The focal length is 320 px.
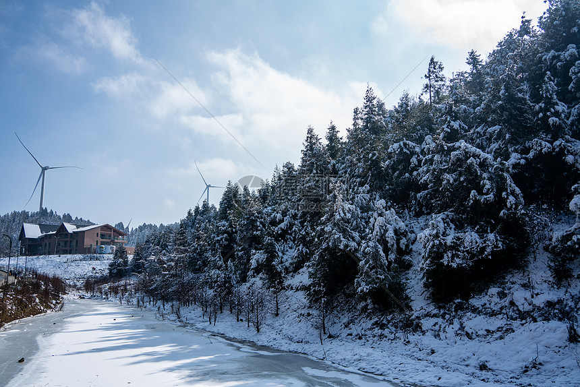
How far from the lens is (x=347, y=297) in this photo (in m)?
26.3

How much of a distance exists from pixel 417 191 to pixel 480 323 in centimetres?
1816

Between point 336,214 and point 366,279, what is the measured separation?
18.5ft

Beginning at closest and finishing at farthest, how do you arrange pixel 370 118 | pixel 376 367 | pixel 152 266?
pixel 376 367
pixel 370 118
pixel 152 266

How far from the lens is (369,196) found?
31.2 metres

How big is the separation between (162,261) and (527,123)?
5332cm

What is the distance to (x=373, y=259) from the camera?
72.5ft

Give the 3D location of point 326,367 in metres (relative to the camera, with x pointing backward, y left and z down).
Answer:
(-17.30, -1.97, 9.37)

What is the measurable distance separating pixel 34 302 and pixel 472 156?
170 feet

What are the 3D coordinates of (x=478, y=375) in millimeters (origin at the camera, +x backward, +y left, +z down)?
(-13648, -7992, 7734)

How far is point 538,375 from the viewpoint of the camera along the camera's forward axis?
12.6m

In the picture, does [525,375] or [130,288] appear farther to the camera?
[130,288]

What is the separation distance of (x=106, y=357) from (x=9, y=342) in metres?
9.78

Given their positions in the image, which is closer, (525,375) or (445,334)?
(525,375)

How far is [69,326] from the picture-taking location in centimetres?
2992

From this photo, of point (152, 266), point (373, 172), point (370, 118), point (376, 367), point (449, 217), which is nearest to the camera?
point (376, 367)

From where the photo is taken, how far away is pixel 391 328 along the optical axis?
66.6ft

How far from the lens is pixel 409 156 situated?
3266 cm

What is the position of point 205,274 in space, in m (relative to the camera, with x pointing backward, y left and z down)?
(-45.66, 12.00, 11.43)

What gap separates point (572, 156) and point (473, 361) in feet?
42.7

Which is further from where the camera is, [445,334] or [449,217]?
[449,217]

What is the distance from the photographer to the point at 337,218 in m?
25.0

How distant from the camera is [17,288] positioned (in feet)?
140
